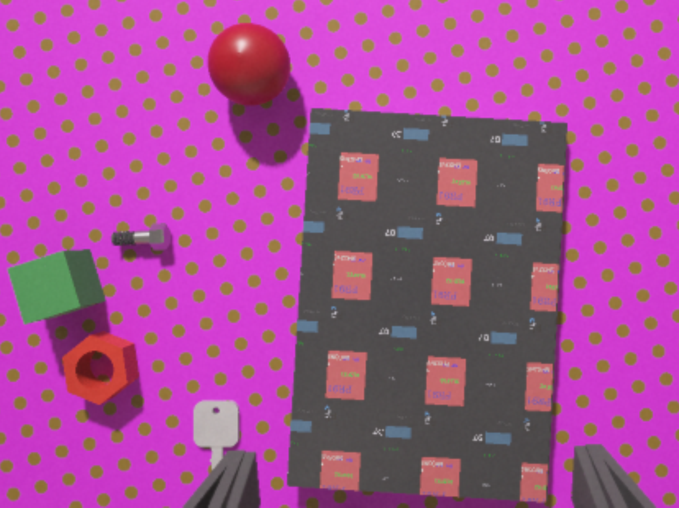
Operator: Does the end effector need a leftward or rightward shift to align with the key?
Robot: left
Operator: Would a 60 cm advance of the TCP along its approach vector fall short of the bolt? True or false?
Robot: false
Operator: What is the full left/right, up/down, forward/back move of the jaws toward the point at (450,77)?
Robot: right: 2.2 cm; up: 2.4 cm; forward: 31.0 cm
